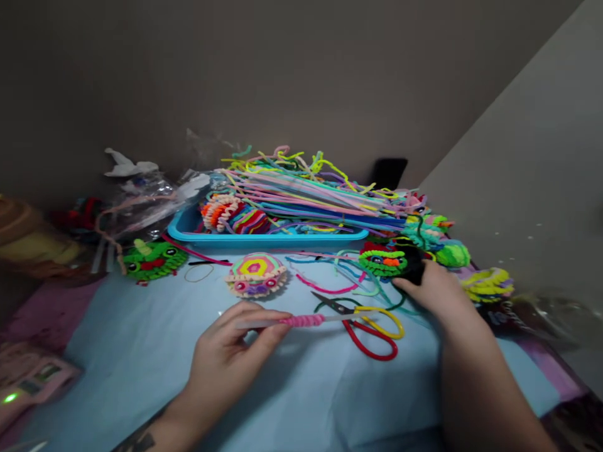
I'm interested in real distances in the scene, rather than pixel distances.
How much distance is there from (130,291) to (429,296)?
18.07 inches

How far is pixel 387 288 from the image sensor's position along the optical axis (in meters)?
0.366

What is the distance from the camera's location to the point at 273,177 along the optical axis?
42.0 centimetres

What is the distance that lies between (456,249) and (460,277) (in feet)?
0.300

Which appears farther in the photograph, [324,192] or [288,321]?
[324,192]

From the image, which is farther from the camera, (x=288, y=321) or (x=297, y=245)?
(x=297, y=245)

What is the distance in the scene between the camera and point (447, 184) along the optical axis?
1.609 ft

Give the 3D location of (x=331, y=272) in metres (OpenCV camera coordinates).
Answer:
(0.059, 0.119, 0.377)

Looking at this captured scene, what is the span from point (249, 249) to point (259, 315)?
8.83 inches

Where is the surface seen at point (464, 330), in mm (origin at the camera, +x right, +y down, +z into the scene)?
(199, 170, 234)

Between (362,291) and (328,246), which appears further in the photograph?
(328,246)

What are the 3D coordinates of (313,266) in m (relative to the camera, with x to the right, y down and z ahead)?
(0.025, 0.105, 0.383)

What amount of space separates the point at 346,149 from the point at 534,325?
3.836ft

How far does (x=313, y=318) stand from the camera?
212 millimetres

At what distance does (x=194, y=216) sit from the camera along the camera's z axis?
0.403 meters

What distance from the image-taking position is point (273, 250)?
0.408 meters

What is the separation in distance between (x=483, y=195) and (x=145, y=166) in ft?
2.556

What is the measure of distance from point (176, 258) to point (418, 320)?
0.433 m

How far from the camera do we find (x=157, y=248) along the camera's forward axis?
0.335 metres

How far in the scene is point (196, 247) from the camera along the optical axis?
1.296ft

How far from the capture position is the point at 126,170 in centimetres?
43.1
